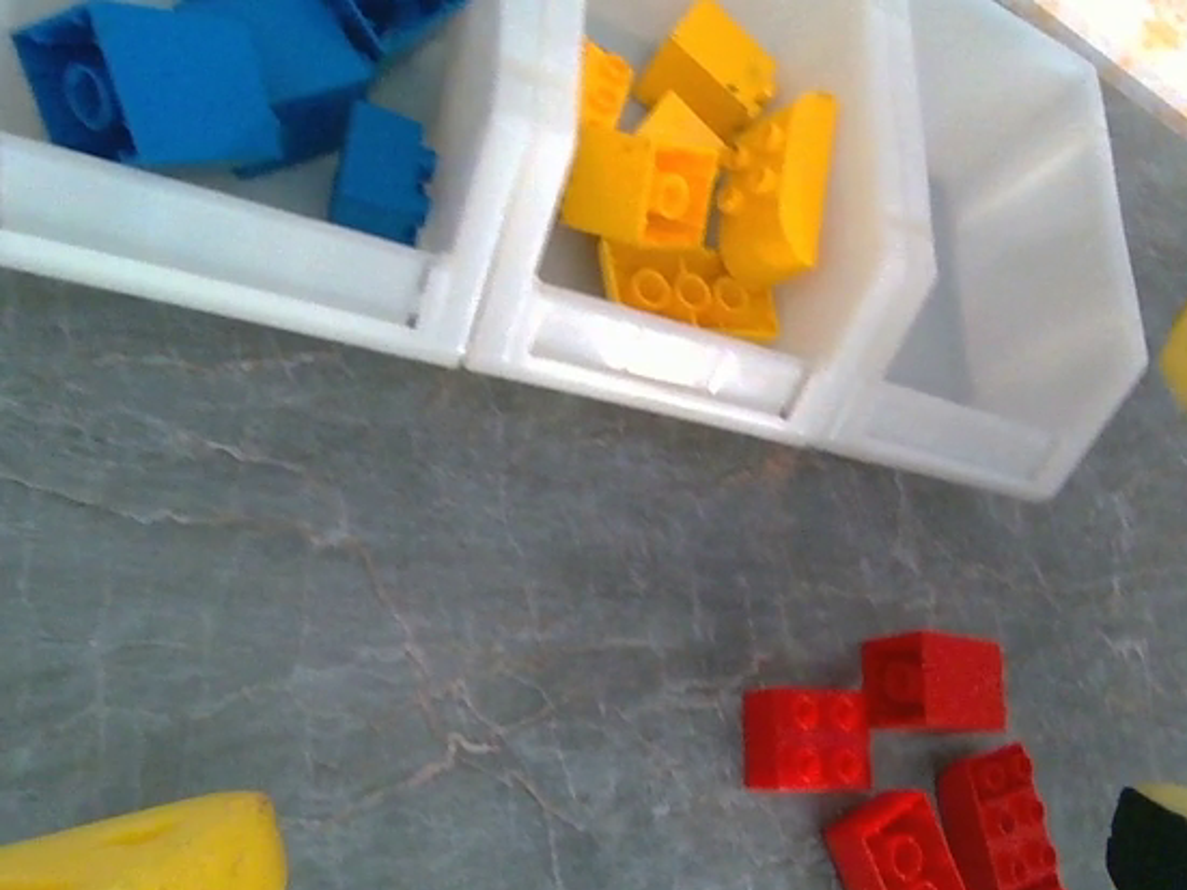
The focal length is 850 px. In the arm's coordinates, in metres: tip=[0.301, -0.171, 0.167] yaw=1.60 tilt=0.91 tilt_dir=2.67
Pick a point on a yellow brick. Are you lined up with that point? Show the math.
Yellow brick: pixel (686, 285)
Going straight down, the gripper lands at: (381, 812)
Gap right in the image ≈ 0.079 m
Gap up in the image ≈ 0.170 m
Image right, in the arm's axes = (cos(yaw), sin(yaw)) = (cos(1.60), sin(1.60)) = (-0.029, 1.000)
Image up, in the arm's axes = (-sin(yaw), cos(yaw)) = (-1.000, -0.029)
Move = gap right * image right + gap up * image up = 0.079 * (-0.029, 1.000) + 0.170 * (-1.000, -0.029) = (-0.172, 0.074) m
Goal = tip + move = (0.301, -0.171) + (-0.172, 0.074) = (0.129, -0.097) m
Distance to move = sqrt((-0.172)^2 + 0.074^2) = 0.187 m
Lined up (within 0.02 m)? 0.187 >= 0.02, so no
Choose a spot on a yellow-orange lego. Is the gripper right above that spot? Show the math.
Yellow-orange lego: pixel (772, 195)
Going straight down, the gripper lands at: (381, 812)
Gap right in the image ≈ 0.094 m
Gap up in the image ≈ 0.191 m
Image right, in the arm's axes = (cos(yaw), sin(yaw)) = (cos(1.60), sin(1.60)) = (-0.029, 1.000)
Image up, in the arm's axes = (-sin(yaw), cos(yaw)) = (-1.000, -0.029)
Move = gap right * image right + gap up * image up = 0.094 * (-0.029, 1.000) + 0.191 * (-1.000, -0.029) = (-0.194, 0.088) m
Goal = tip + move = (0.301, -0.171) + (-0.194, 0.088) = (0.107, -0.083) m
Distance to move = sqrt((-0.194)^2 + 0.088^2) = 0.213 m
Lined up (within 0.02 m)? 0.213 >= 0.02, so no
